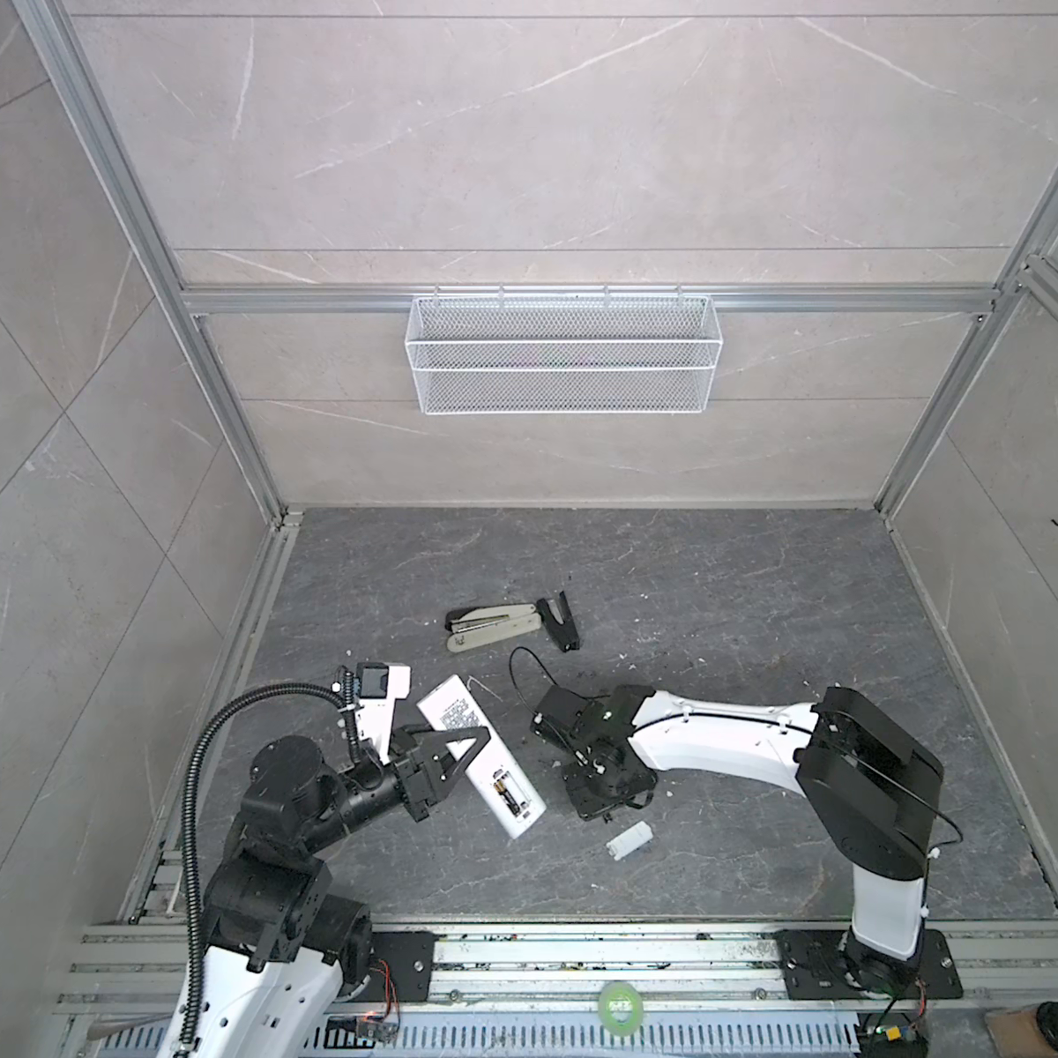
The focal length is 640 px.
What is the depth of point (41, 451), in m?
0.709
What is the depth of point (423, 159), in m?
0.803
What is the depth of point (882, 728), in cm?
51.0
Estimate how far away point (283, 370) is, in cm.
103.5
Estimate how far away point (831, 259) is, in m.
0.910
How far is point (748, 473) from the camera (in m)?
1.211
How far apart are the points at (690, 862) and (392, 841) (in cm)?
39.0
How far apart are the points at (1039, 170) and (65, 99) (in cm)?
118.1
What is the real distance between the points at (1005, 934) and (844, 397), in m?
0.797
